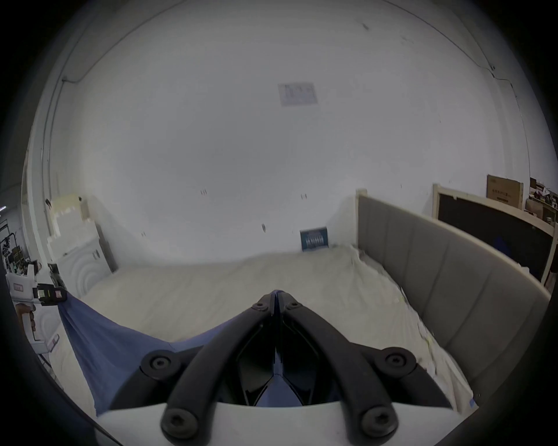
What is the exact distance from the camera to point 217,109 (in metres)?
0.807

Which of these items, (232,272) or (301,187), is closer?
(232,272)

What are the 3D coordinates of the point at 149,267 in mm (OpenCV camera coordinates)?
(-1048, 354, 1038)

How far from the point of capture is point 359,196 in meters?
0.888

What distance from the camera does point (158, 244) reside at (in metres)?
1.054

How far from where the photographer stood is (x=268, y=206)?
99.8cm

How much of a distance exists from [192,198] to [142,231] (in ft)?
1.879

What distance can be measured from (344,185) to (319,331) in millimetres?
1026

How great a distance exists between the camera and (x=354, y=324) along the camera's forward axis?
43.7cm

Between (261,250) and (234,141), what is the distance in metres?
0.709

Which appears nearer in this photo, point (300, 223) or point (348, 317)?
point (348, 317)

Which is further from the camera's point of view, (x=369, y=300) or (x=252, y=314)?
(x=369, y=300)

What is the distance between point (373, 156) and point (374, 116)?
28.7 centimetres

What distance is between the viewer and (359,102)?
799mm

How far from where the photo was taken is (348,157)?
915 millimetres

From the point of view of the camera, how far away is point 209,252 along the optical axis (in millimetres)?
1075

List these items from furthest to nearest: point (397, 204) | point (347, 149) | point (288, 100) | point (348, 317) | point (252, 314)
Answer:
1. point (397, 204)
2. point (347, 149)
3. point (288, 100)
4. point (348, 317)
5. point (252, 314)

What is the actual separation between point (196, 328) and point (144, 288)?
573mm

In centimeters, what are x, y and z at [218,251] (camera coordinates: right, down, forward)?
(-41.2, 19.2, 107.4)

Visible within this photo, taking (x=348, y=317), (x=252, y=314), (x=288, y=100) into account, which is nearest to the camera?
(x=252, y=314)

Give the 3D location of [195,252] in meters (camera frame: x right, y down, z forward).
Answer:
(-0.596, 0.207, 1.074)

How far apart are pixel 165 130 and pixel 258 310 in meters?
1.253

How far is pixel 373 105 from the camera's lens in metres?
0.799
